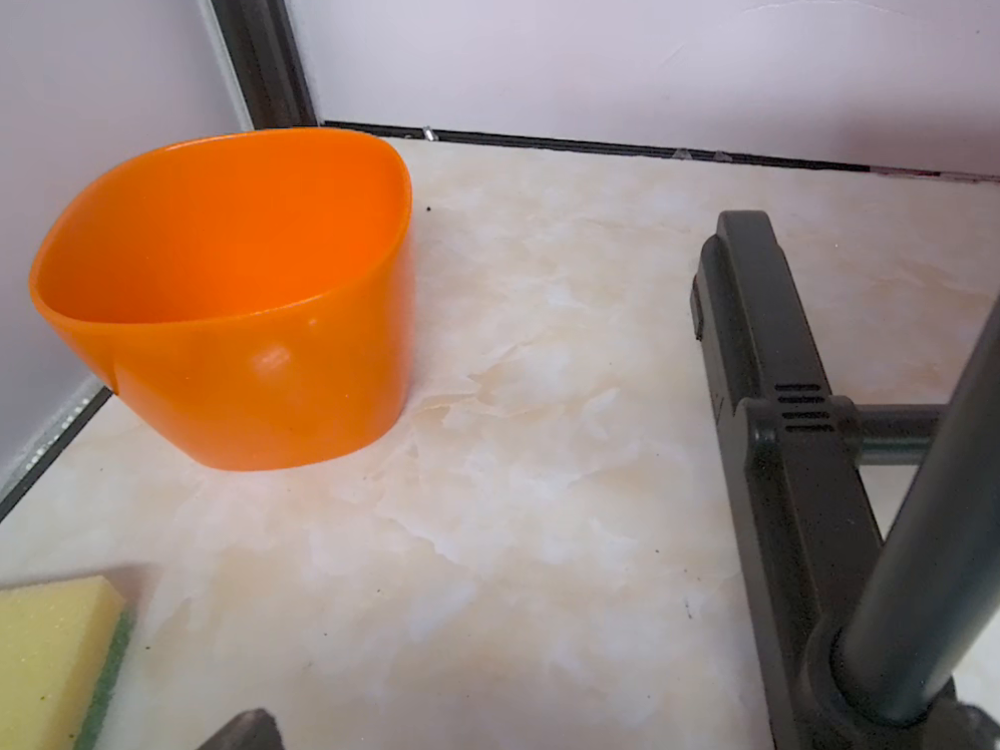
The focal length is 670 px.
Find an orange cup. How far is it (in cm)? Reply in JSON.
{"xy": [219, 277], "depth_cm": 27.7}
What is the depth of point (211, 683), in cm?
18.7
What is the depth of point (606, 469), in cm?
24.2
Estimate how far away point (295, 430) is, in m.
0.23
